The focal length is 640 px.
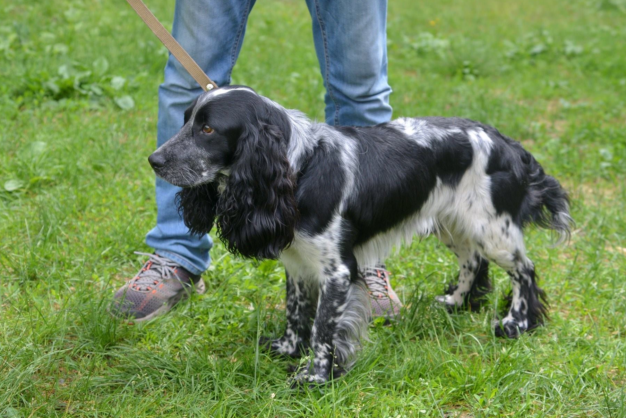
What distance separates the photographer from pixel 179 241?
10.8 ft

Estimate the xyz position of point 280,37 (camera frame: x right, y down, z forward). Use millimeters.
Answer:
(-415, -2154, 8063)

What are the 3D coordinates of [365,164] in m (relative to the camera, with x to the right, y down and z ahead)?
(0.22, -0.19, 2.70)

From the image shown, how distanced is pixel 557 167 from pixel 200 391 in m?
3.72

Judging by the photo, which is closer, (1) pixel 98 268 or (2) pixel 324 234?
(2) pixel 324 234

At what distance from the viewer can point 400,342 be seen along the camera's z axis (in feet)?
9.83

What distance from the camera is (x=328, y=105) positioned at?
3400 mm

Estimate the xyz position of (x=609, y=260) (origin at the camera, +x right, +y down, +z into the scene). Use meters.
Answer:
(1.77, 0.31, 3.87)

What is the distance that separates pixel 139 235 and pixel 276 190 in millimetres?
1538

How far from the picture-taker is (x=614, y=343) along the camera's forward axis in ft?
9.91

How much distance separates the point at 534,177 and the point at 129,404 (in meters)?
2.14

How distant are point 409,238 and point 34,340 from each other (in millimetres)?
1699

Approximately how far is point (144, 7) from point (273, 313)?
5.12 ft

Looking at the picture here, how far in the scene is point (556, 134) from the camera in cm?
595

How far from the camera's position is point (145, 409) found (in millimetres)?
2405

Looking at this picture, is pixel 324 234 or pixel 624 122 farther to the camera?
pixel 624 122

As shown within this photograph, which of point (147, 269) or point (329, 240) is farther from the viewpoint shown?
point (147, 269)

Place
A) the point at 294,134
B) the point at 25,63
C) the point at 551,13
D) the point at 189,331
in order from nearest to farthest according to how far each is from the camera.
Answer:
1. the point at 294,134
2. the point at 189,331
3. the point at 25,63
4. the point at 551,13

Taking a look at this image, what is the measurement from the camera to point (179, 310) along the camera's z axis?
3.16 m

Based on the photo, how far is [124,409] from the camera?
7.79 feet

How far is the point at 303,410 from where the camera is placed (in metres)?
2.59

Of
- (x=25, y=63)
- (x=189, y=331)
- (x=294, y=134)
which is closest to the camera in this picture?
(x=294, y=134)

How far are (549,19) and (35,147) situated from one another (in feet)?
29.7
